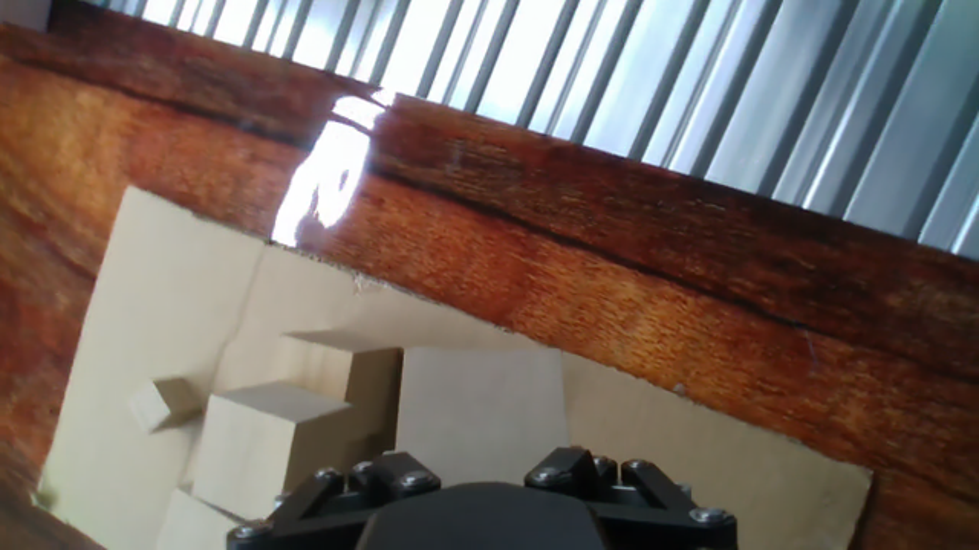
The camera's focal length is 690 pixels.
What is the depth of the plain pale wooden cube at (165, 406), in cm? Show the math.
True span ≈ 3.7 cm
Endpoints: (153, 381), (175, 425)
Span in pixels = √((175 - 153)² + (425 - 381)²) = 49 px
Distance = focal length × true span / span in pixels = 690 × 3.7 / 49 = 52.1 cm
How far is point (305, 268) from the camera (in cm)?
51.4
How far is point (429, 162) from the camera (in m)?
0.49
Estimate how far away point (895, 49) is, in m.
0.39
